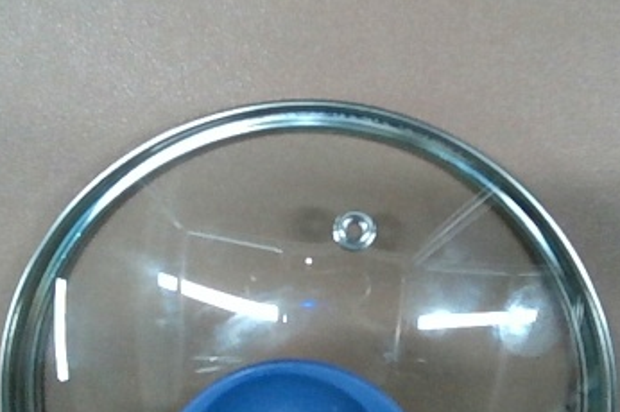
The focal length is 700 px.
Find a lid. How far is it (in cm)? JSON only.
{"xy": [337, 240], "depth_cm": 19.6}
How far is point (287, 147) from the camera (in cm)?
19.2
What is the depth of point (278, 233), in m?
0.196
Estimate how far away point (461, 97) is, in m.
0.192
